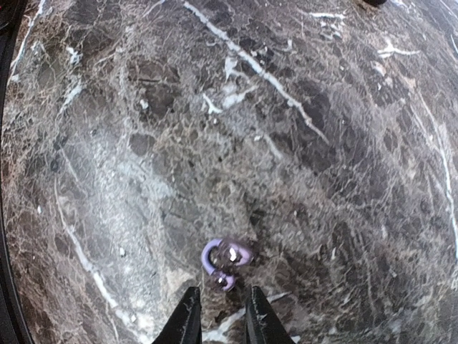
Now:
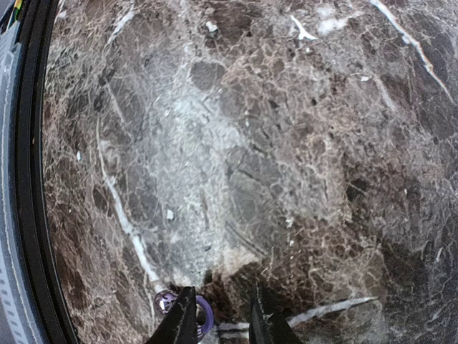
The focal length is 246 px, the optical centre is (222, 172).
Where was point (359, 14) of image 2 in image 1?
[254, 88]
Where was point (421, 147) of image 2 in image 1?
[303, 180]
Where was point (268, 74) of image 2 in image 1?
[187, 141]
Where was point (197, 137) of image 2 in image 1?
[137, 192]
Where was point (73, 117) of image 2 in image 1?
[31, 176]
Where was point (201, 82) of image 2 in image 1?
[138, 149]
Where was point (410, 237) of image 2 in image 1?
[305, 244]
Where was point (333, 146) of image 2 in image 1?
[236, 189]
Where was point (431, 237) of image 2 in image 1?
[323, 242]
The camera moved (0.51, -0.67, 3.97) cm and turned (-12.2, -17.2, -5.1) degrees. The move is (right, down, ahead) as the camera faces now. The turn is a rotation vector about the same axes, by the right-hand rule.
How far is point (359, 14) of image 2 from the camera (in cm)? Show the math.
Match in image 1: (254, 88)
Lens distortion: too large to triangulate
Depth ~ 9.1 cm
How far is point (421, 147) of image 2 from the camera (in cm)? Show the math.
Match in image 1: (303, 180)
Lens distortion: too large to triangulate
Depth ~ 8.1 cm
